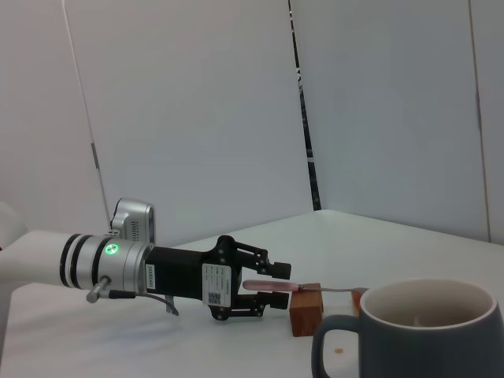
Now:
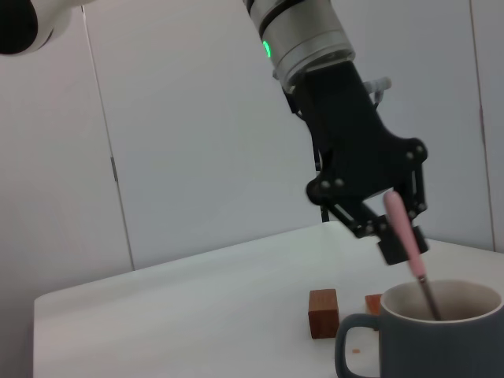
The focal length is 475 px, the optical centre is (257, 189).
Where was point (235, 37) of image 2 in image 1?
[222, 16]
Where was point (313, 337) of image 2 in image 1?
[295, 335]
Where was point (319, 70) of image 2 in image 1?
moved
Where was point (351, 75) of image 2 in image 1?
moved
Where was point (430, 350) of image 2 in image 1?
[413, 359]
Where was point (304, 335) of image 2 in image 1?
[284, 333]
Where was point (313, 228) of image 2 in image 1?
[306, 216]
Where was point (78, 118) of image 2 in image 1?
[56, 101]
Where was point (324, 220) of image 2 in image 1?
[316, 208]
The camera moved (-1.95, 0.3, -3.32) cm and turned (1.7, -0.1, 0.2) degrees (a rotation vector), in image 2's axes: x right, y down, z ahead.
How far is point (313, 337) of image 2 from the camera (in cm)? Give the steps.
Same point in image 1: (295, 335)
Lens distortion: small
Corrected for the turn = (295, 335) rotated by (-1.7, 0.1, -0.2) degrees = (297, 350)
Parallax in x = 297 - 313 = -16 px
Pixels from centre = 297 - 257 = 40 px
Depth = (focal length × move right - pixels from centre × move ahead) / parallax = (475 × (-1.95) - 40 × (-3.32)) / (-16) = (-926.25 - (-132.8)) / (-16) = -793.45 / (-16) = 49.6 cm
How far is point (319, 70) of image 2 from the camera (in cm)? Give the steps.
Same point in image 1: it moved, so can't triangulate
Depth by eye ≈ 34.4 cm
